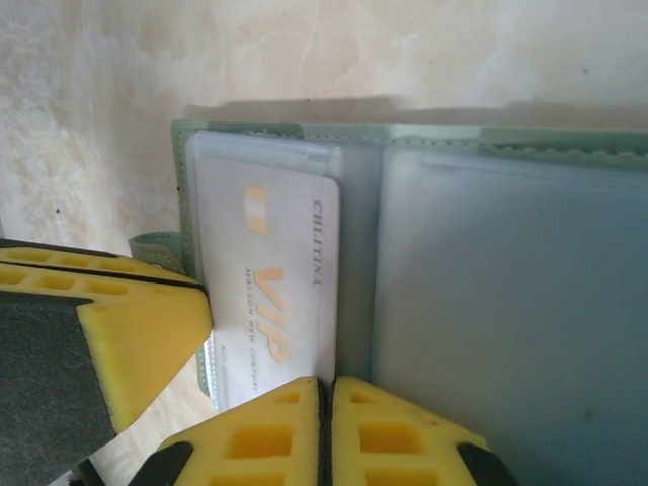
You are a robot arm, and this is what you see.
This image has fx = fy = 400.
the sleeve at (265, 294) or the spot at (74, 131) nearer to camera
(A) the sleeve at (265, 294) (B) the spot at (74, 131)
A

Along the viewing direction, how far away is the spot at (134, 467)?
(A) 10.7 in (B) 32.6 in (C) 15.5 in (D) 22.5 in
A

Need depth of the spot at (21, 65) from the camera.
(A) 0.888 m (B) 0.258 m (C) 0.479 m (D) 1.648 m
B

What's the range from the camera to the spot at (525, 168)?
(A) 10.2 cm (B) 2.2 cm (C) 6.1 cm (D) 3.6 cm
C

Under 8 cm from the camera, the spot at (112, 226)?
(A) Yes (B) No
B

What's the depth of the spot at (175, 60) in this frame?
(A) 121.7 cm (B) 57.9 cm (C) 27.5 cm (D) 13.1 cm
D

